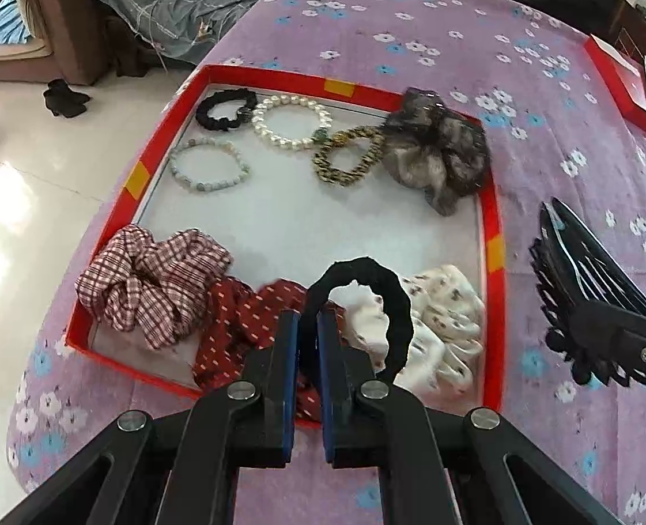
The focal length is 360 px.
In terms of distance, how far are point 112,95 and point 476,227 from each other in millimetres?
1747

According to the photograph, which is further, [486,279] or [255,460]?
[486,279]

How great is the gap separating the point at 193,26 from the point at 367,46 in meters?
1.070

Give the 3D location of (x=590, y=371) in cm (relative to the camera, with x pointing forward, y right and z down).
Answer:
(11.5, 11.4, 5.0)

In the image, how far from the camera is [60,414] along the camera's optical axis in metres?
0.173

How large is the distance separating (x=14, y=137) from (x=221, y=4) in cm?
132.0

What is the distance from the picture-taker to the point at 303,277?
0.228 m

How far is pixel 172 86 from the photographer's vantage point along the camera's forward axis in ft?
4.511

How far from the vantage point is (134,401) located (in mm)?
187

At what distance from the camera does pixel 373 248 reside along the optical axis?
24.3 cm

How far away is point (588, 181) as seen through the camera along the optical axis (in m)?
0.305

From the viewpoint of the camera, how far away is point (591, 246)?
0.130 meters

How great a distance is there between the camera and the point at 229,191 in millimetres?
248

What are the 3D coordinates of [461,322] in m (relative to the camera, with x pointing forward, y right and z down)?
(0.196, 0.082, 0.036)

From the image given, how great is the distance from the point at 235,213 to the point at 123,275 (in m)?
0.091

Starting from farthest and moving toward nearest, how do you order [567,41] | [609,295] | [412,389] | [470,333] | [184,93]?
[567,41]
[184,93]
[470,333]
[412,389]
[609,295]

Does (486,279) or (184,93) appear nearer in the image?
(486,279)

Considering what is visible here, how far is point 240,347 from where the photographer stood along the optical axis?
18.3cm

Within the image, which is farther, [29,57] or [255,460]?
[29,57]

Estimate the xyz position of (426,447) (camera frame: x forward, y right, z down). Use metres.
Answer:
(0.063, 0.021, 0.038)

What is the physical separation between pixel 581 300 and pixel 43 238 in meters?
1.495

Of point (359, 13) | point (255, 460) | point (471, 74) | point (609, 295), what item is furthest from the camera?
point (359, 13)

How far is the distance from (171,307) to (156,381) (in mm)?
43
